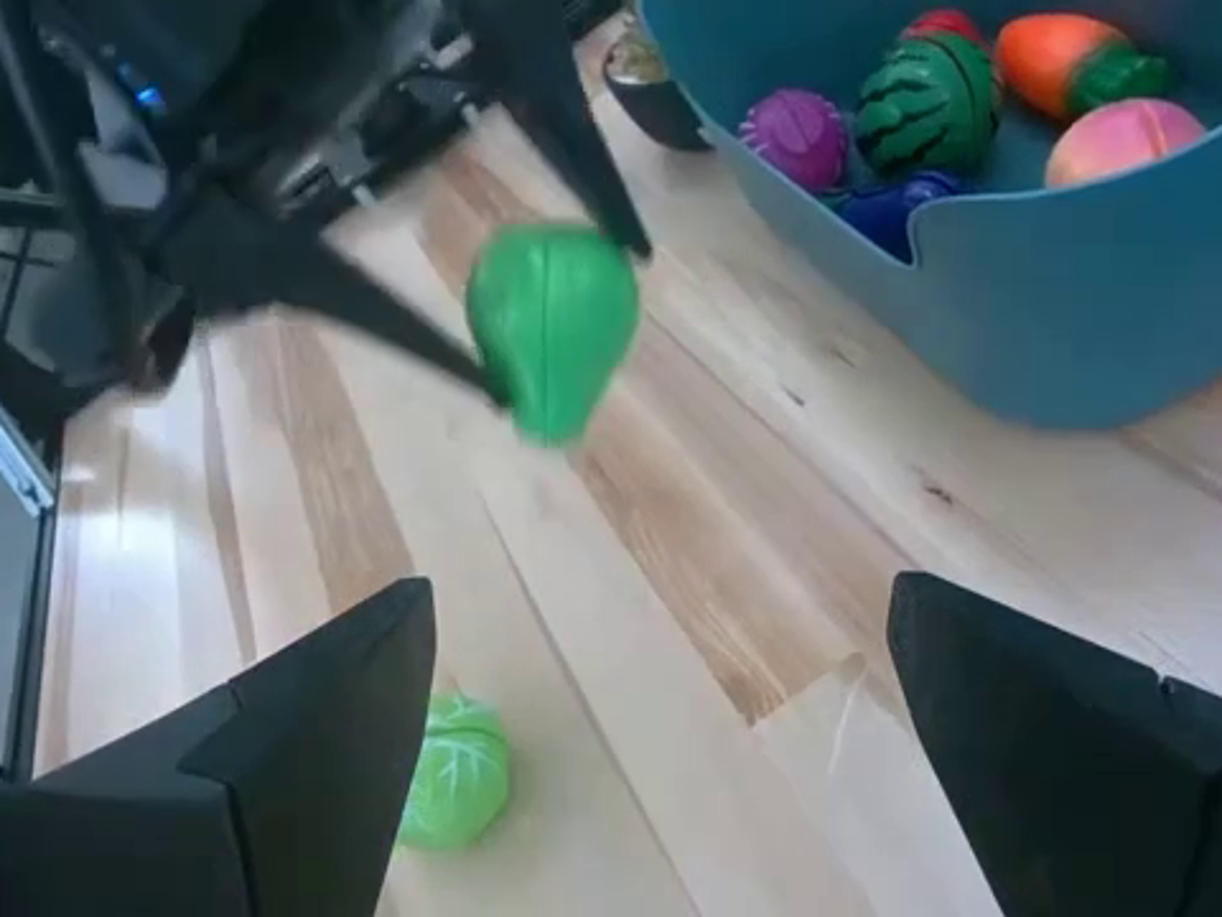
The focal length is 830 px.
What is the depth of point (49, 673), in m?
0.465
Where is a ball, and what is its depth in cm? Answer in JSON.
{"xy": [1129, 131], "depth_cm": 28.3}
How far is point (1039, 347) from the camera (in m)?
0.234
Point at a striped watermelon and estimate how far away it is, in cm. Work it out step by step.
Location: (930, 100)
Edges: (861, 104), (999, 104)
Span in pixels = 999 - 861 = 138 px
Real span: about 5.5 cm
Distance = focal length * real span / span in pixels = 830 * 5.5 / 138 = 33.1 cm
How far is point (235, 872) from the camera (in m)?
0.059
